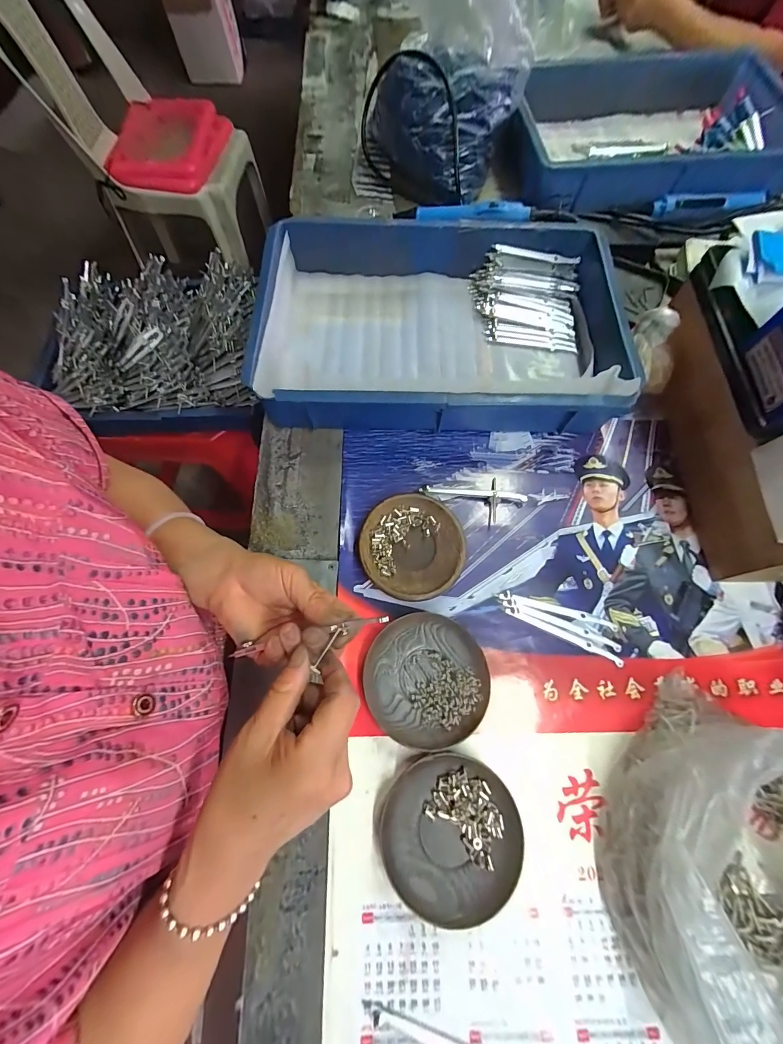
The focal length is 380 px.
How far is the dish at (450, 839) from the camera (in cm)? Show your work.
Endpoints: (447, 751), (447, 929)
Actual size: about 15.2 cm
Size in the image = 929 - 751 = 178 px
Distance from the camera = focal length * actual size / size in the image = 380 * 15.2 / 178 = 32.4 cm
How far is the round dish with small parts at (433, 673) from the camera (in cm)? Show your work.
Endpoints: (426, 613), (426, 751)
Actual size: about 13.3 cm
Size in the image = 751 - 613 = 138 px
Distance from the camera = focal length * actual size / size in the image = 380 * 13.3 / 138 = 36.6 cm
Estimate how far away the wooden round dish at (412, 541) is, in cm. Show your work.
Endpoints: (413, 493), (413, 603)
Actual size: about 11.9 cm
Size in the image = 603 - 493 = 110 px
Distance from the camera = focal length * actual size / size in the image = 380 * 11.9 / 110 = 41.1 cm
